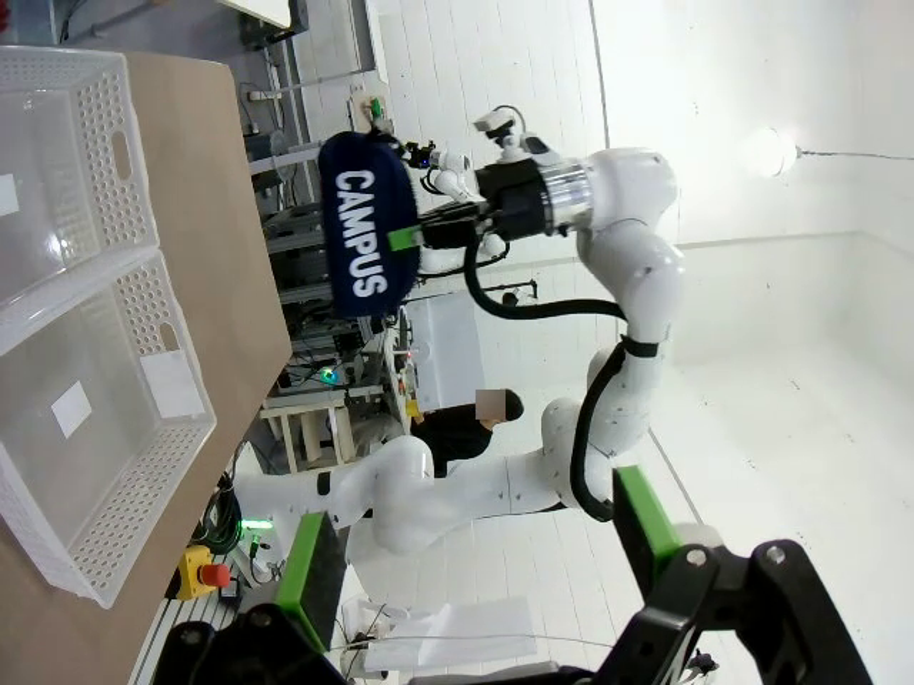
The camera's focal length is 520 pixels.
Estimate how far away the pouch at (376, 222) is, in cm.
57.5
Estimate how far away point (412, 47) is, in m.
3.53
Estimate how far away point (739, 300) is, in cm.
427.1
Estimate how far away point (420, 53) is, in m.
3.54
